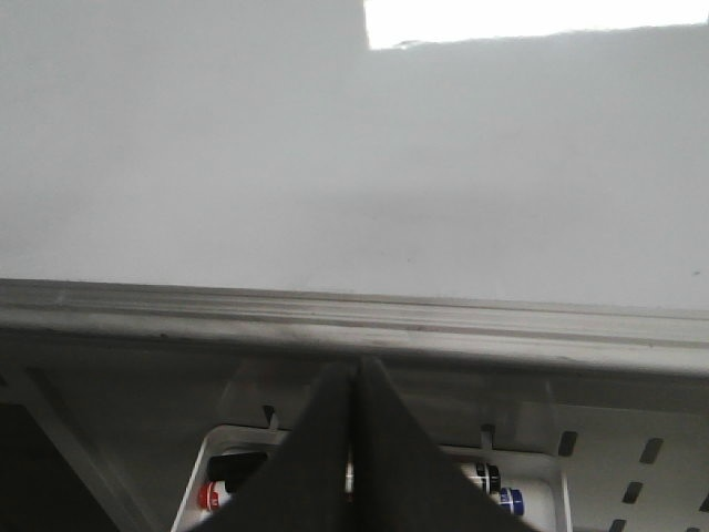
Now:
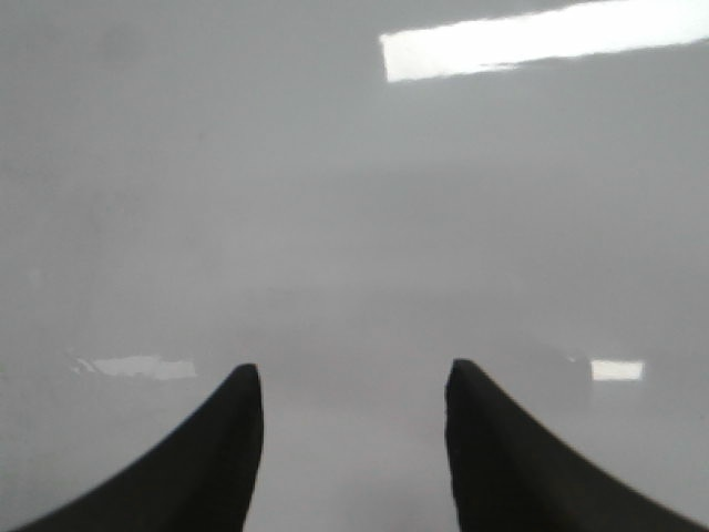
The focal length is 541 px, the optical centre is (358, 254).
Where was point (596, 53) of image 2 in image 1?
out of view
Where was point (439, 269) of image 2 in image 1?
out of view
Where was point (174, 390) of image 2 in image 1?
[55, 70]
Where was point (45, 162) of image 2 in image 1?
out of view
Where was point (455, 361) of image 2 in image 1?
on the gripper
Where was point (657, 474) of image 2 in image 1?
[619, 140]
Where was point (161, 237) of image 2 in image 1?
out of view
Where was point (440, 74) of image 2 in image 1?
out of view
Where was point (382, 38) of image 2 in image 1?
out of view
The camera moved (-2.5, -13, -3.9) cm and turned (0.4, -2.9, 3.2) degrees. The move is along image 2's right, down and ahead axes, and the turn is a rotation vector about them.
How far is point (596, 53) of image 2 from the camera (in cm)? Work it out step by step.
In image 1: out of view, so can't triangulate
Depth by eye ~ 22.7 cm
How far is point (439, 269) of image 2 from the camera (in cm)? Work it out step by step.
In image 1: out of view, so can't triangulate
Depth by eye ~ 23.7 cm
